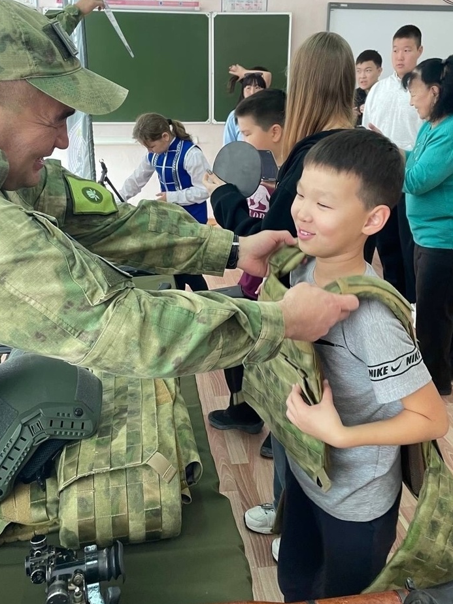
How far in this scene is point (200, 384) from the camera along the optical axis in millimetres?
2652

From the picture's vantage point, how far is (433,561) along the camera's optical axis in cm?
85

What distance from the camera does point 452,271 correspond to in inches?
85.0

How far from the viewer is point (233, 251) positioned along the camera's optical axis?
4.00ft

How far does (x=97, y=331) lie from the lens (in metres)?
0.71

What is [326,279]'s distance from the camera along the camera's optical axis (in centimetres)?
96

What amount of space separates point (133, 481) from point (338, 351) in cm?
43

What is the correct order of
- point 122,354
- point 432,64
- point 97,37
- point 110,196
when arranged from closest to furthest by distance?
point 122,354 < point 110,196 < point 432,64 < point 97,37

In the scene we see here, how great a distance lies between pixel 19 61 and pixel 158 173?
7.54 ft

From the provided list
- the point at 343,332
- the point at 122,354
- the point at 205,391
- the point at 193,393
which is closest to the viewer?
the point at 122,354

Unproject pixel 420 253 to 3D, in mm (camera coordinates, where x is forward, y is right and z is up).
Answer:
(2219, 851, 215)

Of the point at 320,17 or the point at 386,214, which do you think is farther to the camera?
the point at 320,17

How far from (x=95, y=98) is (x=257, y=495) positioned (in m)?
1.48

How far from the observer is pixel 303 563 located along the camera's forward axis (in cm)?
111

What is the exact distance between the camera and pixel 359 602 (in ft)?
2.09

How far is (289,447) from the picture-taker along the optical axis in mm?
1010

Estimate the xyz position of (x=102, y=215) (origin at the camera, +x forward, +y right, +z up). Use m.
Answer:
(1.21, -0.30, 0.21)

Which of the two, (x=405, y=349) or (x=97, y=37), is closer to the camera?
(x=405, y=349)

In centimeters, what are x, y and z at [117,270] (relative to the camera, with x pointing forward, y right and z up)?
(79, -17, 5)

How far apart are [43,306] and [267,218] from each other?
734 mm

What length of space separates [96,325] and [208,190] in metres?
0.92

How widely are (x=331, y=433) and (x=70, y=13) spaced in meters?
1.16

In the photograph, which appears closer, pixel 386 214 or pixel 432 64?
pixel 386 214
